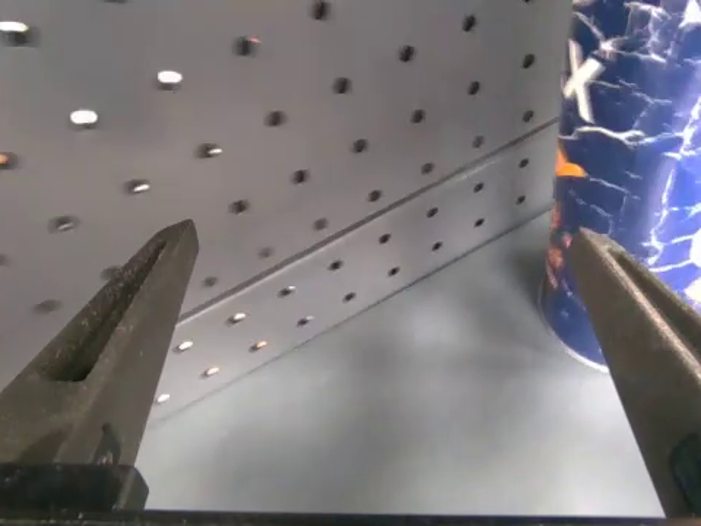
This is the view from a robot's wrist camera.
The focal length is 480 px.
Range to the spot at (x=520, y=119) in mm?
about 193 mm
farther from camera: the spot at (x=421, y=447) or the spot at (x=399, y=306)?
the spot at (x=399, y=306)
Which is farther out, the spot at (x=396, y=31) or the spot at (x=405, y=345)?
the spot at (x=405, y=345)
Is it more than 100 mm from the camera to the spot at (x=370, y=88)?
yes
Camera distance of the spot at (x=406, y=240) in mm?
about 211 mm
